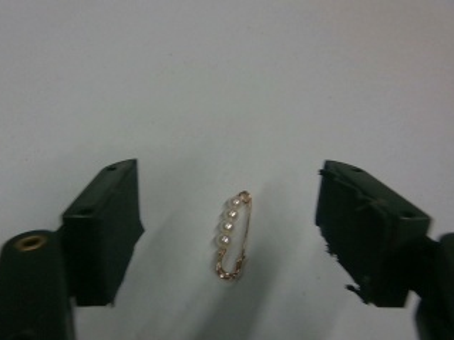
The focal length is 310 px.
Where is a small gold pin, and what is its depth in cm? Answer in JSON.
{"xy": [234, 235], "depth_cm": 12.4}
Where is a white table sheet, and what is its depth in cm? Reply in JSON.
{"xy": [198, 78], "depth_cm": 17.3}
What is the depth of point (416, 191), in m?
0.151
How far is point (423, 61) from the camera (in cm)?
21.4
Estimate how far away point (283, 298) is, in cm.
11.4
